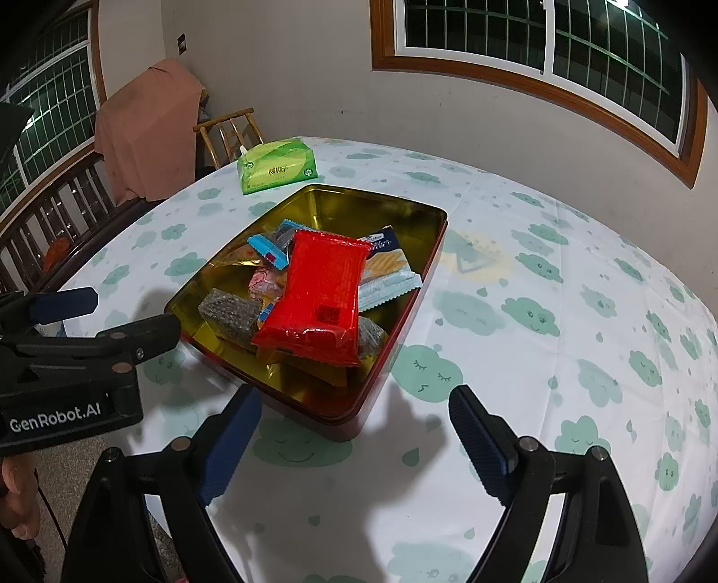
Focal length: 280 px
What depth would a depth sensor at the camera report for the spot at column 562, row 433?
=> I'd say 15.3 cm.
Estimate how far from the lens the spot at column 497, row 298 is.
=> Its depth is about 24.8 cm.
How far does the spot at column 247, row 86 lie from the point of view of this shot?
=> I'd say 127.9 cm.
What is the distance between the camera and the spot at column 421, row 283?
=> Roughly 19.1 cm.
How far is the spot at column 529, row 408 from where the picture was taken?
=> Estimated at 17.3 cm.
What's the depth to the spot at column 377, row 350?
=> About 17.6 cm.
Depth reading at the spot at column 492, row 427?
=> 7.6 cm from the camera.
